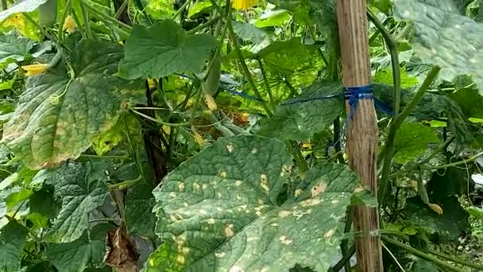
Input: Depth reading at the large cucumber leaf at (164, 51), in inches? Digits only.
Output: 48
Input: what is distance of the young cucumber at (213, 77) to the camera
Give it in inches. Digits only.
Output: 52
Input: Measure the straight-line distance from the spot at pixel (100, 169) to the young cucumber at (213, 77). Give it in inches. Digits only.
Output: 11
Input: What is the direct line distance between the green stem at (395, 130) and the large cucumber leaf at (164, 51), in inches? Digits only.
Output: 12
Input: The spot at pixel (100, 169) closer than 40 in to the lens? (Y/N)
Output: N
